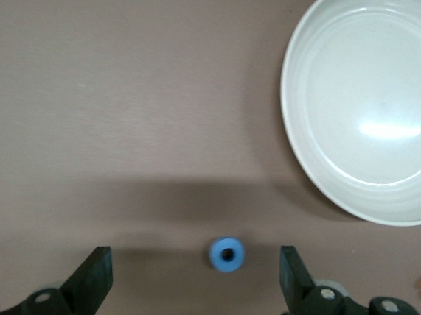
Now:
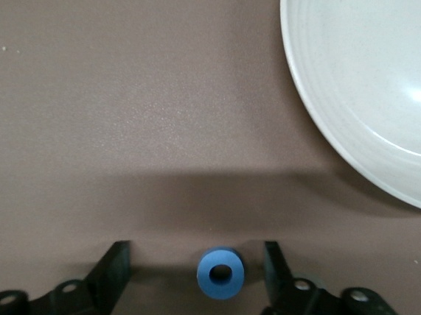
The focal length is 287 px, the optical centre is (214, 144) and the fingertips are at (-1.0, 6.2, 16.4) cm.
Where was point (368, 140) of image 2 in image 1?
[328, 169]
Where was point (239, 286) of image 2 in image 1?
[240, 262]
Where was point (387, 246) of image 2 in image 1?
[335, 240]
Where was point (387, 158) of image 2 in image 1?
[340, 182]
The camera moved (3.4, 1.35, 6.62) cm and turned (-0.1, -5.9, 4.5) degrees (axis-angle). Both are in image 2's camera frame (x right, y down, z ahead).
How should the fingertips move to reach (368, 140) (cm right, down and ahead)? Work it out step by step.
Match in image 1: (328, 169)
Lens distortion: small
With the camera's turn undone = (328, 169) rotated by (0.1, 5.9, -4.5) degrees = (365, 159)
Parallax in y = 159 - 140 = 19 px
Pixels from centre = 159 - 144 = 15 px
Depth = (focal length * move down - pixels from centre * move ahead) / parallax = (287 * 1.35 - 15 * 6.62) / 19 = (387.45 - 99.3) / 19 = 288.15 / 19 = 15.2 cm
Right of the camera = (x - centre x) * depth / focal length = (368 - 214) * 15.2 / 287 = 8.2 cm
Down from the camera = (y - centre y) * depth / focal length = (140 - 144) * 15.2 / 287 = -0.2 cm
From the fingertips = (right, down, depth) - fingertips = (8.2, -0.2, 15.2) - (-1.0, 6.2, 16.4) = (9.2, -6.4, -1.2) cm
If I closed now, would that point be between the fingertips? no
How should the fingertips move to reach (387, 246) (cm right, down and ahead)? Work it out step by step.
Match in image 1: (335, 240)
Lens distortion: small, but the point shifts too little to triangulate reliably
Estimated depth ~ 15.8 cm
Right of the camera = (x - centre x) * depth / focal length = (387 - 214) * 15.8 / 287 = 9.5 cm
Down from the camera = (y - centre y) * depth / focal length = (246 - 144) * 15.8 / 287 = 5.6 cm
From the fingertips = (right, down, depth) - fingertips = (9.5, 5.6, 15.8) - (-1.0, 6.2, 16.4) = (10.5, -0.6, -0.6) cm
If I closed now, would that point be between the fingertips? no
